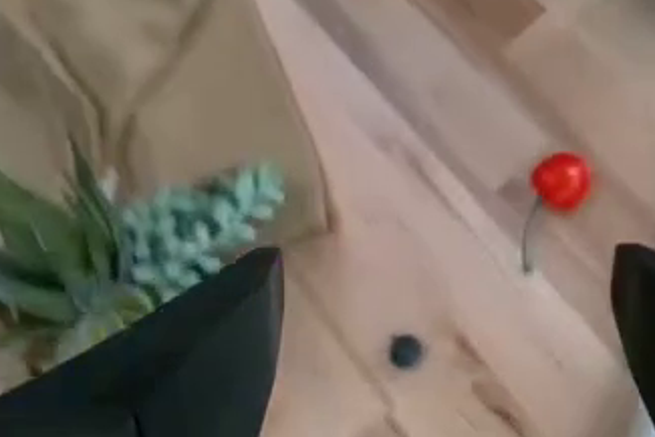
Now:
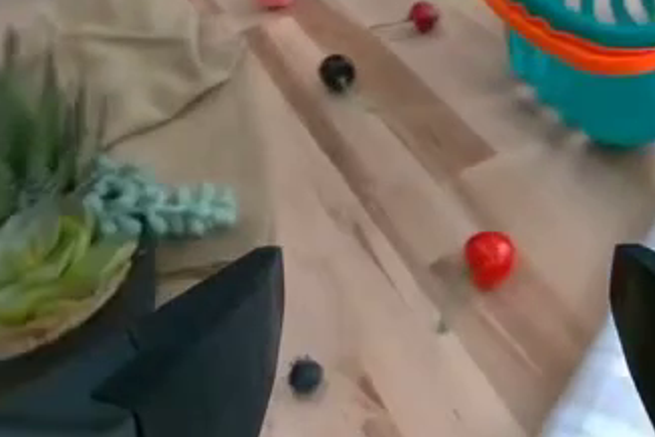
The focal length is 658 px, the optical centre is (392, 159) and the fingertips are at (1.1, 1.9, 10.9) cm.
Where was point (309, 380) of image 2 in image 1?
[411, 348]
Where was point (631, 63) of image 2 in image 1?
out of view
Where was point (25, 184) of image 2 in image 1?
[72, 293]
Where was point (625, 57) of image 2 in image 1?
out of view
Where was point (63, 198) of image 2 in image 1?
[113, 289]
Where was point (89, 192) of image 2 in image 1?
[133, 266]
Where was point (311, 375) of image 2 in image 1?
[411, 343]
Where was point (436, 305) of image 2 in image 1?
[515, 241]
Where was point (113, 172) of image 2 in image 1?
[146, 223]
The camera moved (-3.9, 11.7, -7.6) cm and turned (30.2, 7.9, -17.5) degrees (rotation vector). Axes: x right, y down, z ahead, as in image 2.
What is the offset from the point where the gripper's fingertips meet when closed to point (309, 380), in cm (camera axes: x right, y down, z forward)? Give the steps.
In image 1: (411, 348)
Lens distortion: small
Without the rotation = (411, 348) rotated by (-30.2, -7.9, 17.5) degrees = (159, 824)
Shift in y = 824 - 380 = 444 px
Pixels from centre = 824 - 159 = 665 px
Depth = (focal length * move down - pixels from centre * move ahead) / shift = (658 * 11.7 - 665 * (-7.6)) / 444 = (7698.6 - (-5054)) / 444 = 12752.6 / 444 = 28.7 cm
Right of the camera = (x - centre x) * depth / focal length = (309 - 392) * 28.7 / 658 = -3.6 cm
Down from the camera = (y - centre y) * depth / focal length = (380 - 159) * 28.7 / 658 = 9.6 cm
Offset = (right, down, depth) - fingertips = (-3.6, 9.6, 28.7) - (1.1, 1.9, 10.9) = (-4.7, 7.7, 17.8) cm
Would closing now pinch that exact spot? no
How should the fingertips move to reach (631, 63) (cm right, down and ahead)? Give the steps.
In image 1: out of view, so can't triangulate
Depth ~ 30.2 cm
Right of the camera = (x - centre x) * depth / focal length = (631 - 392) * 30.2 / 658 = 11.0 cm
Down from the camera = (y - centre y) * depth / focal length = (63 - 159) * 30.2 / 658 = -4.4 cm
Offset = (right, down, depth) - fingertips = (11.0, -4.4, 30.2) - (1.1, 1.9, 10.9) = (9.9, -6.3, 19.3) cm
Would closing now pinch that exact spot? no
